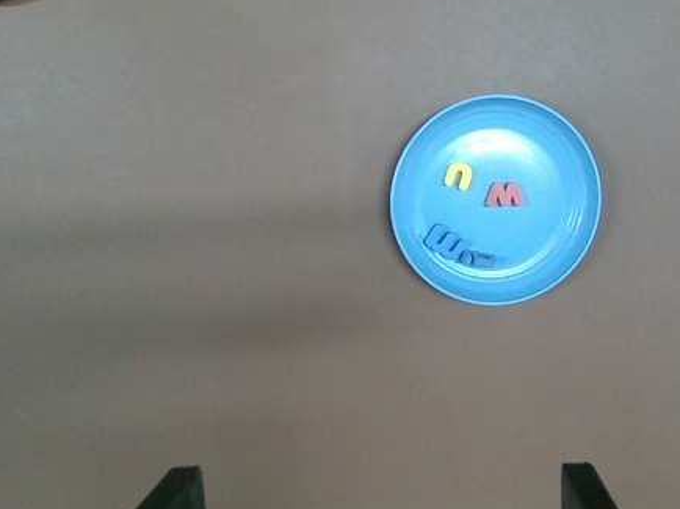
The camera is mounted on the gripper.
Q1. In the gripper frame, what's the up/down move from the current aim to the blue plate located at (x=495, y=191) in inches?
A1. 2.7 up

Q2. Quick one: depth of the blue plate located at (x=495, y=191) in inches?
A2. 23.0

Q3. Which side would I find the blue plate located at (x=495, y=191) on relative to my fingers, left or right?
A3. right

